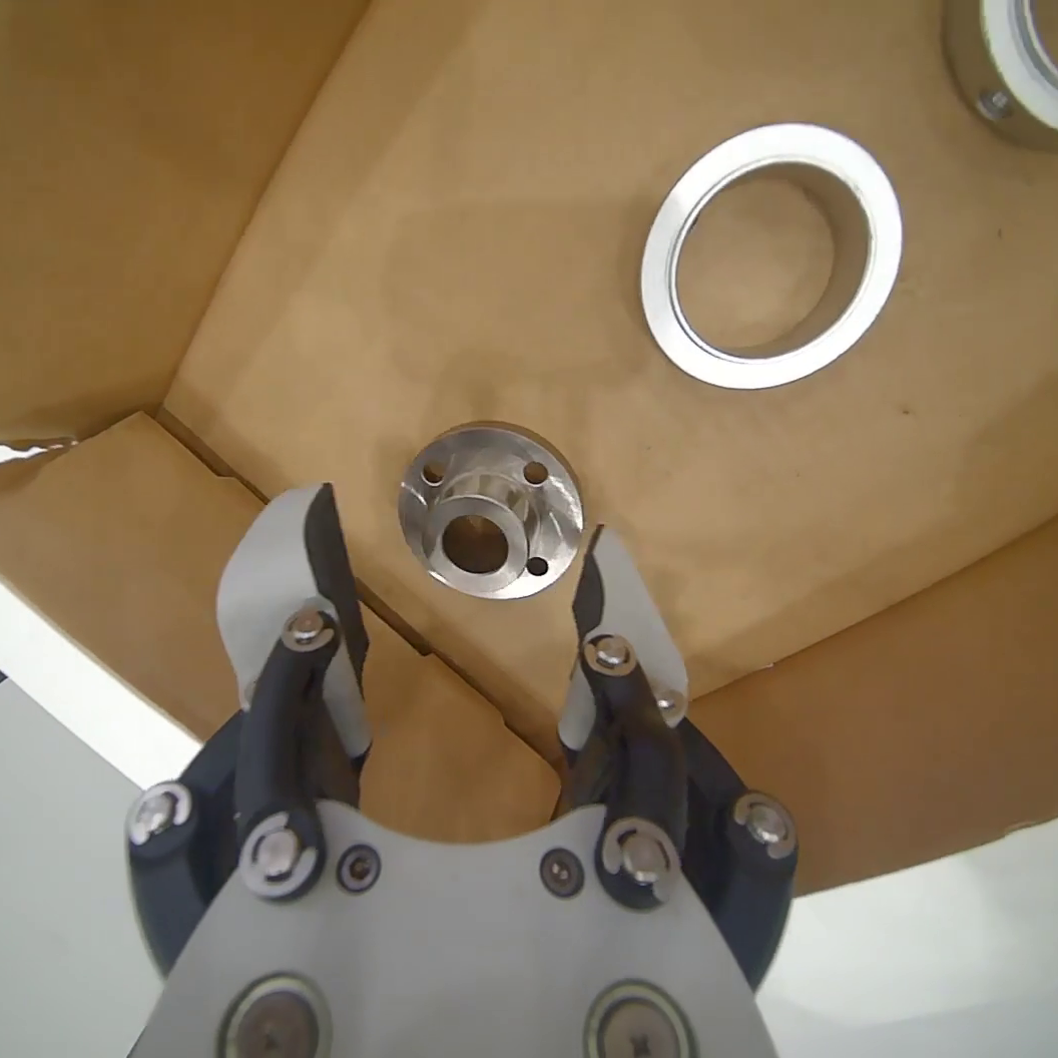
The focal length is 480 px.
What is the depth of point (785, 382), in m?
0.101
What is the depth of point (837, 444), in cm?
11.4
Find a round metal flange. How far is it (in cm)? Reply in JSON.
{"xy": [491, 505], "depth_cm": 12.4}
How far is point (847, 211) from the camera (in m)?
0.089
